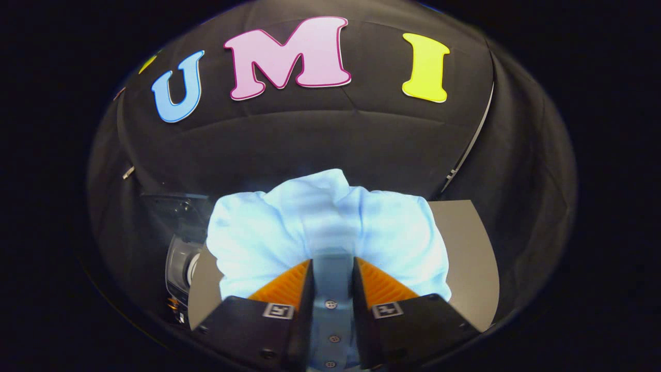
Question: Now determine: the spot at pixel <345, 95> or the bench at pixel <470, 253>, which is farther from the camera? Tell me briefly.
Answer: The farther one is the spot at pixel <345, 95>.

Question: I want the one farther from the camera, the spot at pixel <223, 149> or the spot at pixel <459, 225>. Tell me briefly.
Answer: My answer is the spot at pixel <223, 149>.

Question: Depth-wise, the spot at pixel <386, 110> or the spot at pixel <289, 85>: which comes first? Tell me briefly.
Answer: The spot at pixel <289, 85>, by the look of it.

Question: More than 1 m between the camera and the spot at pixel <404, 167>?
Answer: nope

Question: Can you measure the spot at pixel <459, 225> to the bench at pixel <470, 253> in metres? A rough figure will do. Tell me briefly.
Answer: Around 0.04 m.

Question: Is the spot at pixel <266, 108> more than 0.25 m from where the picture was taken?
Answer: yep

Question: What's the 3D distance the spot at pixel <266, 108> to the spot at pixel <404, 167> in metres? A rough figure will do. Tell me briefly.
Answer: approx 0.51 m

